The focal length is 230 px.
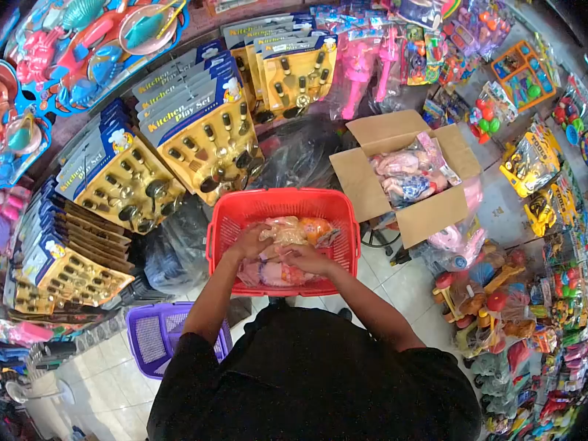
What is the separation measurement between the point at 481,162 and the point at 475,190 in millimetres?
236

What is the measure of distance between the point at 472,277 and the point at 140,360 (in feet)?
5.961

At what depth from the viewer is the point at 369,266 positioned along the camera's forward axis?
1.438 metres

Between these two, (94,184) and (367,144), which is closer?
(94,184)

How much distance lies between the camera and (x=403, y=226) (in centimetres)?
70.4

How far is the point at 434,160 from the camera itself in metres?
0.779

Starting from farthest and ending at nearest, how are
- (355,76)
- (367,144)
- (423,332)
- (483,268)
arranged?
(423,332), (483,268), (367,144), (355,76)

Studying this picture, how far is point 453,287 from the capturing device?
1.150m

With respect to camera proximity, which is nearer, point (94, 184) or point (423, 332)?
point (94, 184)

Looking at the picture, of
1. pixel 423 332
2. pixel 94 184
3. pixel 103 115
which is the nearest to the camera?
pixel 103 115

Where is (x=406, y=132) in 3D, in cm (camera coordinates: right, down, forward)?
(46.6, -36.5, 80.2)

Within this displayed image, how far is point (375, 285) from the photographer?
1.453 metres

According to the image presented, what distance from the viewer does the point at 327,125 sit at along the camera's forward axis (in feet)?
3.725

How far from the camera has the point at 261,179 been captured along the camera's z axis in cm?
100.5

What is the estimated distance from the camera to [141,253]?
97.5 cm

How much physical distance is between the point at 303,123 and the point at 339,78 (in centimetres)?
41.6

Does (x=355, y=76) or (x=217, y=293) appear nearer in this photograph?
(x=217, y=293)

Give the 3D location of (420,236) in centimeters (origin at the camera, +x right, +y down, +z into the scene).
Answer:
(45.5, 5.4, 72.3)

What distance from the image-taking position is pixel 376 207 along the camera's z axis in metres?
0.717

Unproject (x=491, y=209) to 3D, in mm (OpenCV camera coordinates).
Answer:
(1369, -90, 1119)

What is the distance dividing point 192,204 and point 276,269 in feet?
2.113

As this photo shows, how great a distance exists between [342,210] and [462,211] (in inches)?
22.96

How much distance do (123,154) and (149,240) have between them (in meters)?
0.663
